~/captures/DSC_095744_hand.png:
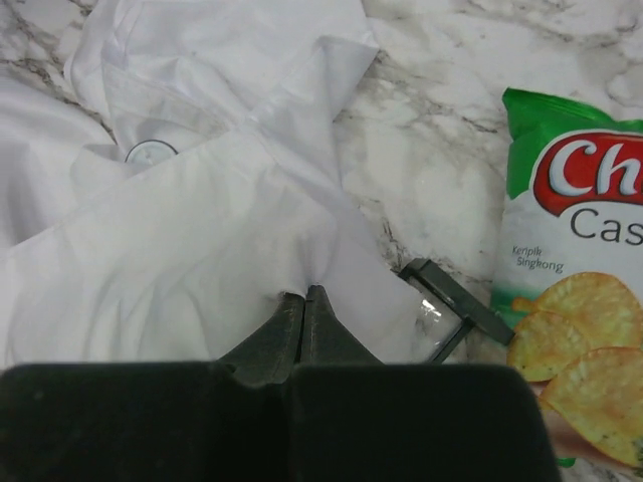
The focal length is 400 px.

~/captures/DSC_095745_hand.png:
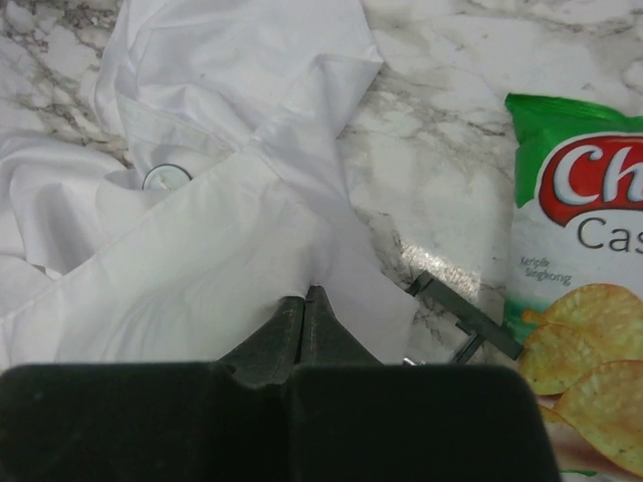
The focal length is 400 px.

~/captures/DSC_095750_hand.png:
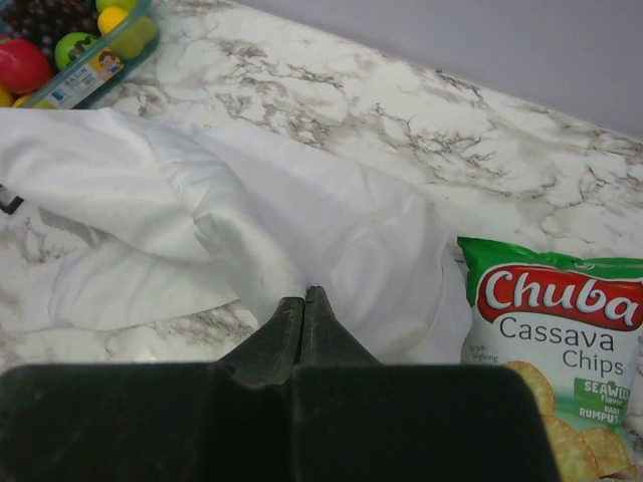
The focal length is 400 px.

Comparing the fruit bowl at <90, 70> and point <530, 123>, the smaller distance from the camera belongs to point <530, 123>.
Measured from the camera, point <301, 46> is 613 mm away.
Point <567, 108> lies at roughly 484 mm from the camera.
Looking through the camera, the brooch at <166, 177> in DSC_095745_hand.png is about 318 mm away.
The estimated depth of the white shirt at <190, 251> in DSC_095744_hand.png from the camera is 255 mm.
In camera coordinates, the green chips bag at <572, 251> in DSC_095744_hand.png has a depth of 237 mm.
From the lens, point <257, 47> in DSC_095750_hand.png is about 631 mm away.
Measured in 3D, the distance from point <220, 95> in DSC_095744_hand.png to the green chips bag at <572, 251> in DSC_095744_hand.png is 282 mm.
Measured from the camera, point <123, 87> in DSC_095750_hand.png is 662 mm away.
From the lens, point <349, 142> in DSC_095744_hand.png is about 329 mm away.
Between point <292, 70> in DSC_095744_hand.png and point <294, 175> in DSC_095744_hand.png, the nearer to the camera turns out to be point <294, 175> in DSC_095744_hand.png.
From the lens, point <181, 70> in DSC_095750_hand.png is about 649 mm away.
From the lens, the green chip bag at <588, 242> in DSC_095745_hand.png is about 230 mm away.
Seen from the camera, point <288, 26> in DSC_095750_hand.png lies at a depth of 632 mm.
